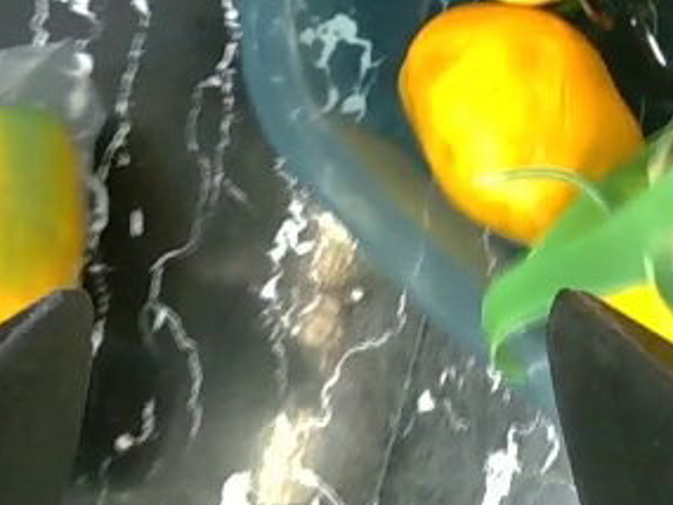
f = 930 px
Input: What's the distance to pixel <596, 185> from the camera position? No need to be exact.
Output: 25 cm
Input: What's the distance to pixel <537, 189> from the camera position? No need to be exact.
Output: 28 cm
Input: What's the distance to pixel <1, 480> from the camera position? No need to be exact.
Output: 11 cm
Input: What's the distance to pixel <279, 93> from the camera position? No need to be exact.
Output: 29 cm
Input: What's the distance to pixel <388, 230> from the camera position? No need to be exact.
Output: 28 cm
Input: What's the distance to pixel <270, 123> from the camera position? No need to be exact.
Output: 29 cm
